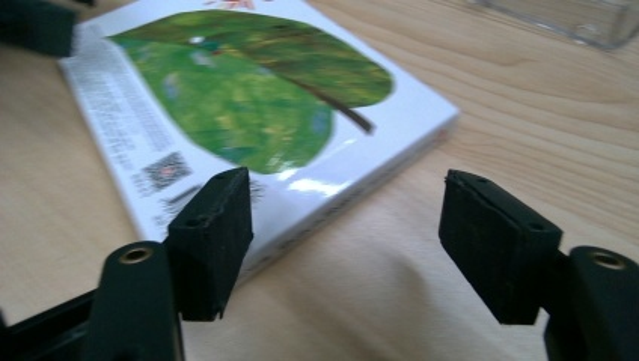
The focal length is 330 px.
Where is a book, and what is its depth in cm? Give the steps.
Position in the image: (220, 86)
Edge pixels: (117, 184), (339, 26)
Size in the image = sqrt((339 - 117)^2 + (184 - 26)^2) = 272 px
Real size ≈ 13.0 cm
Distance from the camera = focal length * real size / size in the image = 330 * 13.0 / 272 = 15.8 cm
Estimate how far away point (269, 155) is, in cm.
12.8
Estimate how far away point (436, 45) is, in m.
0.183
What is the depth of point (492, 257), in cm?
7.4
